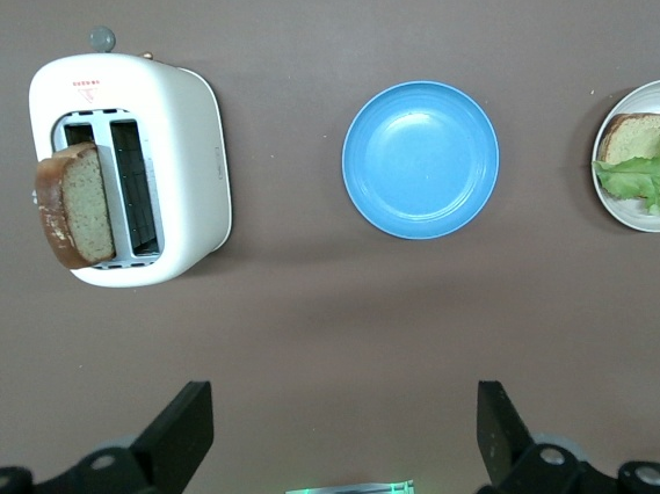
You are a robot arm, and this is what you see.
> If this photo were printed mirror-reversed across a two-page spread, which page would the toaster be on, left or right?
right
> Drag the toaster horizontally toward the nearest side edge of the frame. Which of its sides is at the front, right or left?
left
